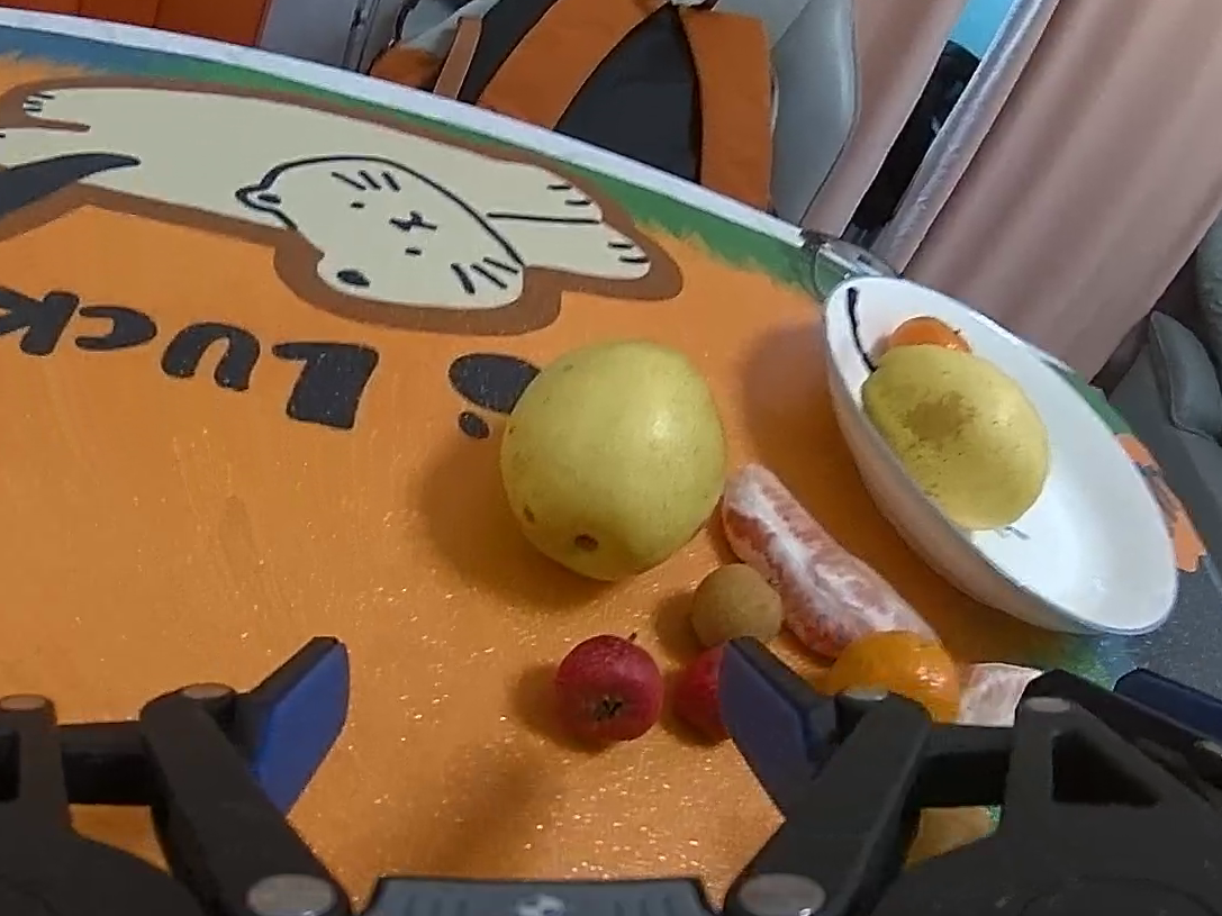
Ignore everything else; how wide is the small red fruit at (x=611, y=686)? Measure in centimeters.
~2.5 cm.
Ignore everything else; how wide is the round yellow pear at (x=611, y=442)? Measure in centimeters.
~6.1 cm.
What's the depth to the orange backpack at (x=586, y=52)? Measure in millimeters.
~648 mm.
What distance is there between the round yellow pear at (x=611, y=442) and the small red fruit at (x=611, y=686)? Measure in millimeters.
~59 mm.
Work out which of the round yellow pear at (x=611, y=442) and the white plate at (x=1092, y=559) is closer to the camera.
The round yellow pear.
